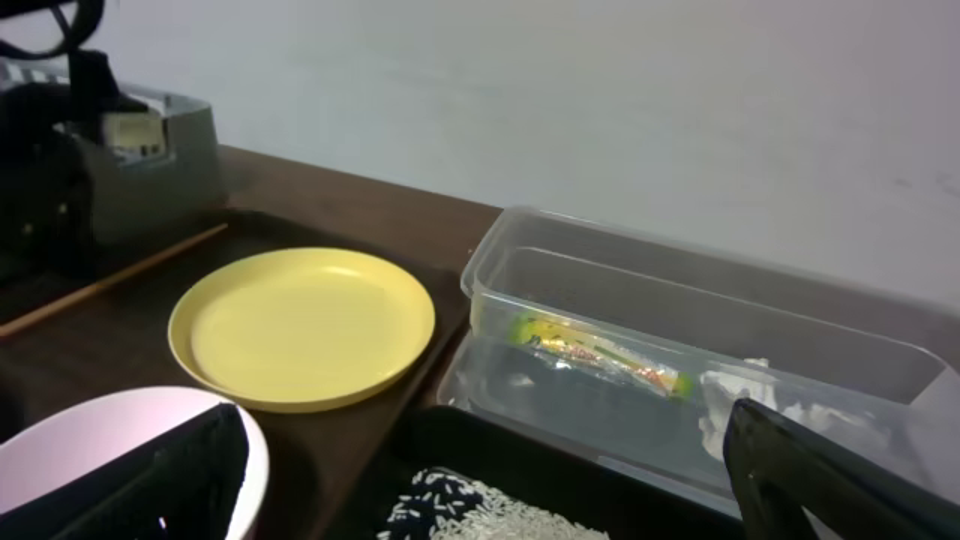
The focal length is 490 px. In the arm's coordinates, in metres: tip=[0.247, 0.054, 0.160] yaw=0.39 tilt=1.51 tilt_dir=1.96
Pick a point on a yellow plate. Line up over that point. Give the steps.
Yellow plate: at (302, 327)
Going straight down, the gripper lands: below the picture
Error right in the picture ~ -0.120 m
Error up in the picture ~ 0.237 m
Picture right, in the arm's axes = (cos(yaw), sin(yaw)) = (cos(0.39), sin(0.39)) = (0.925, 0.380)
Picture up, in the arm's axes = (-sin(yaw), cos(yaw)) = (-0.380, 0.925)
Move = error right * picture right + error up * picture up = -0.120 * (0.925, 0.380) + 0.237 * (-0.380, 0.925) = (-0.201, 0.174) m
New position = tip + move = (0.247, 0.054) + (-0.201, 0.174) = (0.046, 0.228) m
Distance to move = sqrt((-0.201)**2 + 0.174**2) = 0.266 m
Lined up before moving (within 0.02 m)? 0.266 >= 0.02, so no
